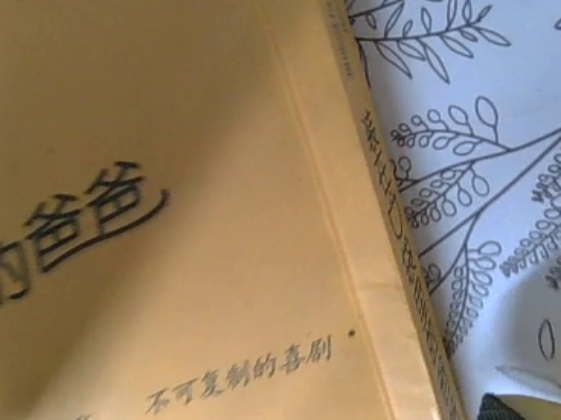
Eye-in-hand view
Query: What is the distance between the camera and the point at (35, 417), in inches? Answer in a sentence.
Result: Looking through the camera, the point at (35, 417) is about 3.8 inches away.
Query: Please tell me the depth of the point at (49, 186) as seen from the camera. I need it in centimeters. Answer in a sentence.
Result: The distance from the camera to the point at (49, 186) is 9.1 centimeters.
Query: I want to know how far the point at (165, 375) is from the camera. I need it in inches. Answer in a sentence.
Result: From the lens, the point at (165, 375) is about 3.7 inches away.
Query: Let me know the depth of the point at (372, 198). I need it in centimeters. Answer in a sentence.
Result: The point at (372, 198) is at a depth of 9.2 centimeters.
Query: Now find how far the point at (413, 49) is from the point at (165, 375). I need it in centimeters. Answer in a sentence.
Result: As the crow flies, the point at (165, 375) to the point at (413, 49) is 6.5 centimeters.
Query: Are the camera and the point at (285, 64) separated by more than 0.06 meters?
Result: yep
